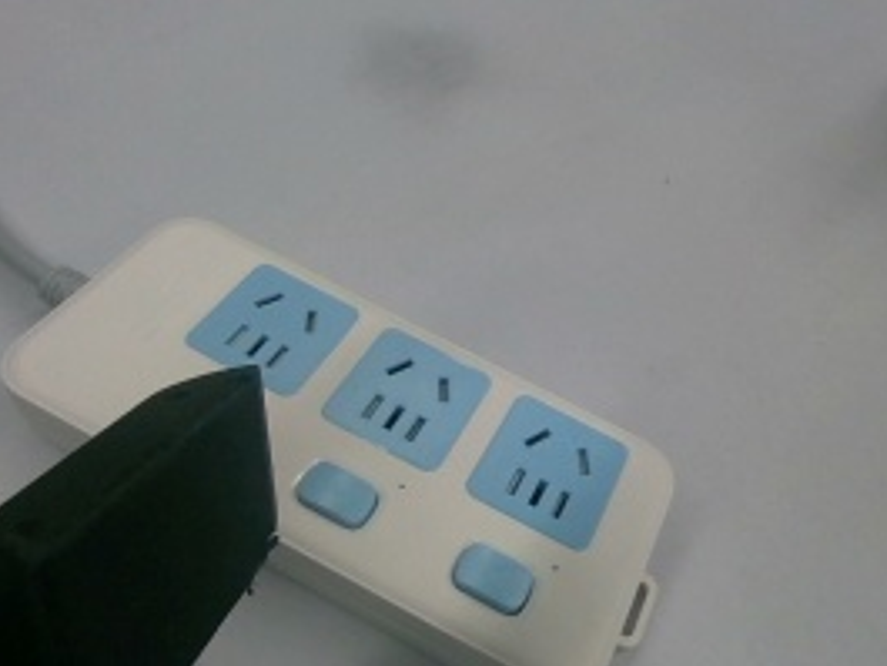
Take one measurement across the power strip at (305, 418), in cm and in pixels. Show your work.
Real size ≈ 17.6 cm
Opposite edges: (80, 292), (650, 611)
Apparent size = √((650 - 80)² + (611 - 292)²) = 653 px
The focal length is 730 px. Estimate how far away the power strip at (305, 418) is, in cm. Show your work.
Depth = focal length · real size / apparent size = 730 · 17.6 / 653 = 19.7 cm
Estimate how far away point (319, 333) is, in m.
0.199
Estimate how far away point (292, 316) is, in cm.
20.1
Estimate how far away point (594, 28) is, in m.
0.368
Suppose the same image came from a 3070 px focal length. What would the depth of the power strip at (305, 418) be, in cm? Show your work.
Depth = focal length · real size / apparent size = 3070 · 17.6 / 653 = 82.7 cm
